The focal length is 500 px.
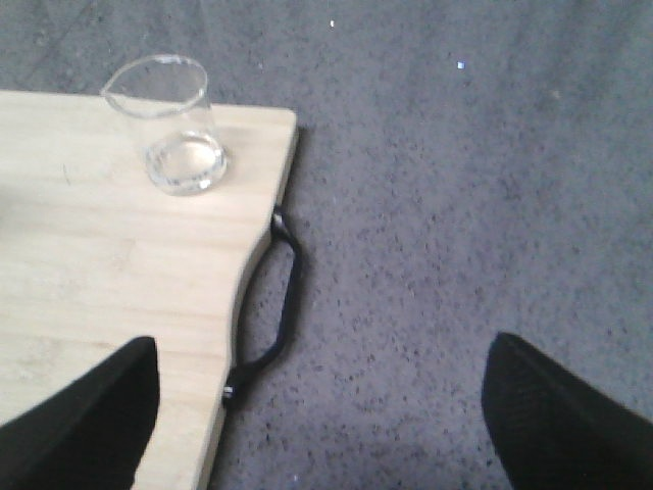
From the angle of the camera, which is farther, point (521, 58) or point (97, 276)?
point (521, 58)

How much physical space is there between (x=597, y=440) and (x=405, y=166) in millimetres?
249

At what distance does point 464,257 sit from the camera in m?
0.269

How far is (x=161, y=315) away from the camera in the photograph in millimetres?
231

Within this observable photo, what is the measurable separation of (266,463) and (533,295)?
0.496ft

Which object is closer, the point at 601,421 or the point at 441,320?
the point at 601,421

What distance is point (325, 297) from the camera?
256 millimetres

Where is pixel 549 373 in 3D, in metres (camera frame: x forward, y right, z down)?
(0.095, 0.041, 0.026)

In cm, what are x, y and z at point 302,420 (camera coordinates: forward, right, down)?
(21.8, -1.2, 8.1)

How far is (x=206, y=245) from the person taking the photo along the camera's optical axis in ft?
0.839

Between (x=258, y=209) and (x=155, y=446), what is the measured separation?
125 millimetres

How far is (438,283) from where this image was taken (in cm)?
26.0

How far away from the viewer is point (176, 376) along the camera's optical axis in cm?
21.2

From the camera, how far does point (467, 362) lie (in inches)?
9.18

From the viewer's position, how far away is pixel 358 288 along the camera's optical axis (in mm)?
259

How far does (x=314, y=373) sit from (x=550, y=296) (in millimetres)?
125

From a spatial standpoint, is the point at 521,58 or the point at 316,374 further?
the point at 521,58

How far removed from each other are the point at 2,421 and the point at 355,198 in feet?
0.656

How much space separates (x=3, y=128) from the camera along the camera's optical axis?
1.036 feet

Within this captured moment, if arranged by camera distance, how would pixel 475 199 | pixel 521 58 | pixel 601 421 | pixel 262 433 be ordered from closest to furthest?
pixel 601 421
pixel 262 433
pixel 475 199
pixel 521 58

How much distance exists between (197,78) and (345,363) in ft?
0.527

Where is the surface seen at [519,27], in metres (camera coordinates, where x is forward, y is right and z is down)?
(0.411, 0.154, -0.169)

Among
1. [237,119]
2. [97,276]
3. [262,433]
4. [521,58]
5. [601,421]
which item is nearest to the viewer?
[601,421]
